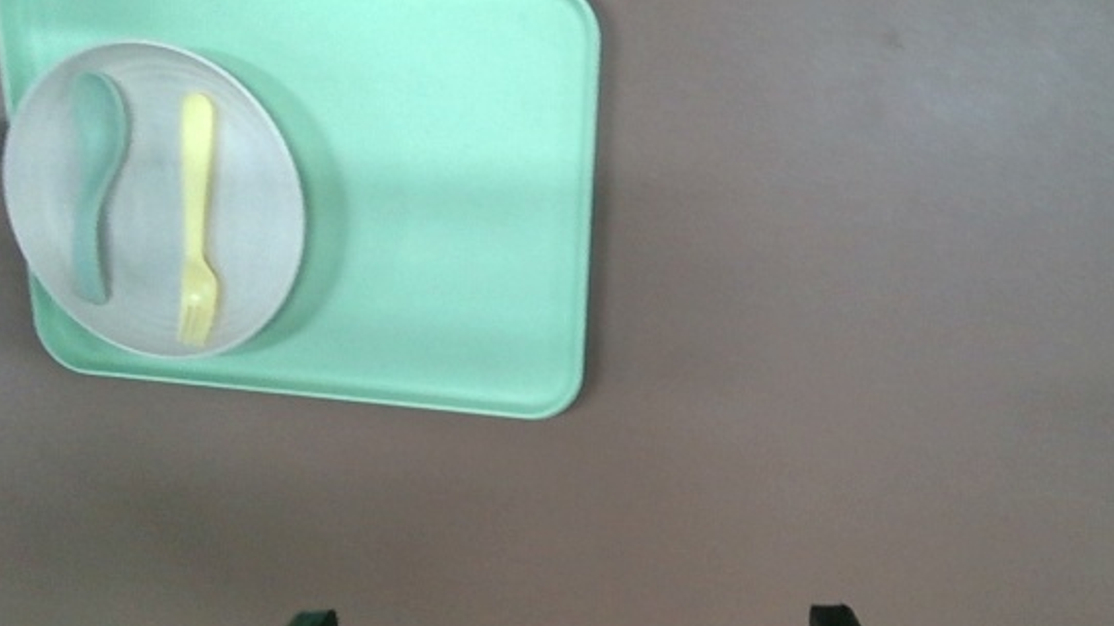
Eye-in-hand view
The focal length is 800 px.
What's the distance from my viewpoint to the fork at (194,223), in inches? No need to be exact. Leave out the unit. 20
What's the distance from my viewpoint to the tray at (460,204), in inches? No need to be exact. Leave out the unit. 19
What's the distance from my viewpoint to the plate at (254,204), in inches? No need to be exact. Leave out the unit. 20
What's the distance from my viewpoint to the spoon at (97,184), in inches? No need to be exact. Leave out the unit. 20
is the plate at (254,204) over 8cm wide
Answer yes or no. Yes
